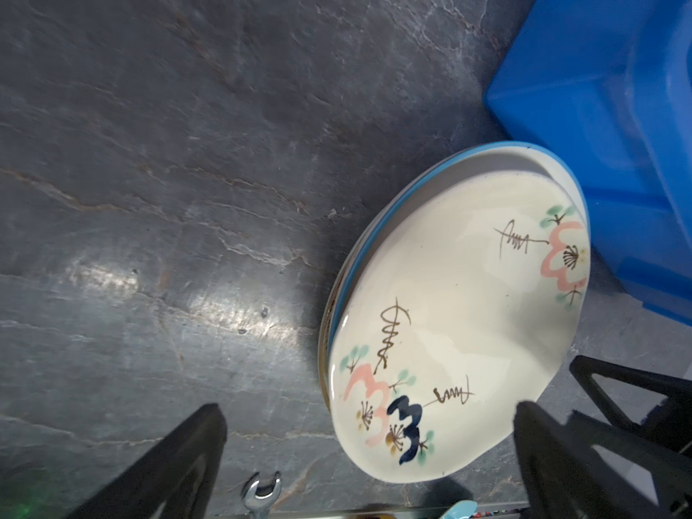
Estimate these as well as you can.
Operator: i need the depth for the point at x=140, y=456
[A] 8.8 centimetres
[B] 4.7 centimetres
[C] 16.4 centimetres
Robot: C
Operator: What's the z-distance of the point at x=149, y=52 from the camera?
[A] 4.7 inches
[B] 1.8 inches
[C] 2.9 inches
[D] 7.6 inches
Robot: A
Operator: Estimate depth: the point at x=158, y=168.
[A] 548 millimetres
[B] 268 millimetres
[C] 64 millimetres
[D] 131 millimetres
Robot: D
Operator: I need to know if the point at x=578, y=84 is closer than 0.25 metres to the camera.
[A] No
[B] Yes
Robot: B
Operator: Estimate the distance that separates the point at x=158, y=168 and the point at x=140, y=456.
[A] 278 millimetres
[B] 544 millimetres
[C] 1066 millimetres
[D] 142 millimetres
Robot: D
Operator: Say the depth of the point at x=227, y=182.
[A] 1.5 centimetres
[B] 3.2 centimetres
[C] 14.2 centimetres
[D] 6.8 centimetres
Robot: C
